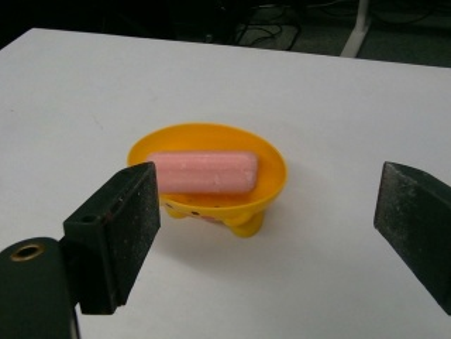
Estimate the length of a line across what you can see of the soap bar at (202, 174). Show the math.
True span: about 2.7 cm
Opposite edges: (202, 151), (202, 192)
Span in the image = 192 - 151 = 41 px
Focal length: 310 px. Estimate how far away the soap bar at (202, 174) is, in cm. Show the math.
Depth = focal length * true span / span in the image = 310 * 2.7 / 41 = 20.4 cm
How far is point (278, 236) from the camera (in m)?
0.240
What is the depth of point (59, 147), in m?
0.348
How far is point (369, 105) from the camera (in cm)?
31.1
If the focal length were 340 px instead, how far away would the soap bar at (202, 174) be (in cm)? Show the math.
Depth = focal length * true span / span in the image = 340 * 2.7 / 41 = 22.4 cm
